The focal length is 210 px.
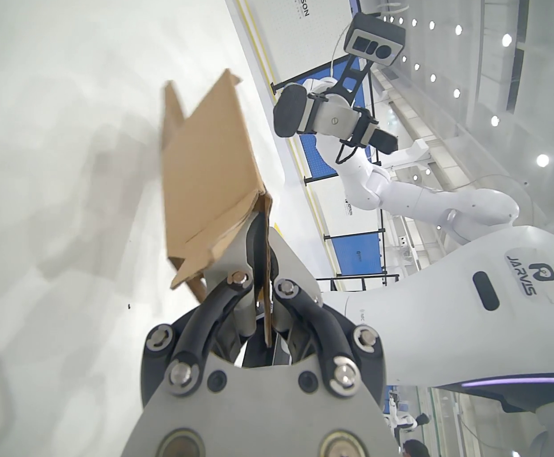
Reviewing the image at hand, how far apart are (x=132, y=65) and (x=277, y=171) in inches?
19.95

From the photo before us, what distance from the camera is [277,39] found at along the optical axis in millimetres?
2400

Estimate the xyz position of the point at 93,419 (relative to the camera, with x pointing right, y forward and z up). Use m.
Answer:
(-0.148, 0.146, -0.156)

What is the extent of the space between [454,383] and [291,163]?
3088 millimetres

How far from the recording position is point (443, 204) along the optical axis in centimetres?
53.5

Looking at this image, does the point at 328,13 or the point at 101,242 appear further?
the point at 328,13

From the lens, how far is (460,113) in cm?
456.1

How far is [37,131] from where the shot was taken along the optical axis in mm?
140

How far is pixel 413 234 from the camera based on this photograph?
5.402 meters

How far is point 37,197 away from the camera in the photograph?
0.452 feet

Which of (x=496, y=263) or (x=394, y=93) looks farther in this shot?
(x=394, y=93)

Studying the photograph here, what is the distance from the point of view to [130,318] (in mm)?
194

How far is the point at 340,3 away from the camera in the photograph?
207.2 centimetres

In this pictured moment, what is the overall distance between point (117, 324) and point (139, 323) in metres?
0.023

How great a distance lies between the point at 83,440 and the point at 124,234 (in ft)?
0.567

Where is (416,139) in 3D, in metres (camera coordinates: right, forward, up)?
(3.581, 5.531, 2.299)

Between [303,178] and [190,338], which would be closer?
[190,338]

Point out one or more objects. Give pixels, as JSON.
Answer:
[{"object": "cardboard", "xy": [206, 180]}]
